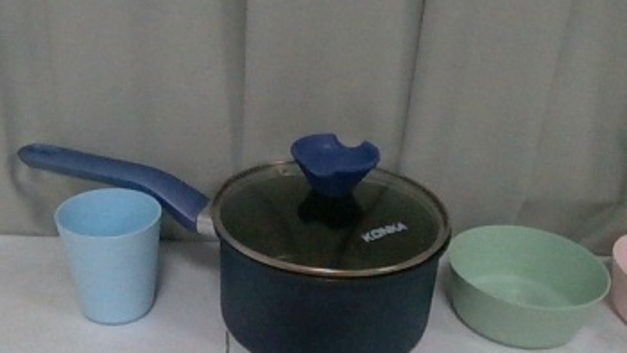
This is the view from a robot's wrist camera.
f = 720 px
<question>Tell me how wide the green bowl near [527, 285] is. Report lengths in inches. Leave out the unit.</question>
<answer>4.6</answer>
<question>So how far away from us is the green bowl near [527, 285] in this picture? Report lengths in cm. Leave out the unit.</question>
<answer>59.2</answer>
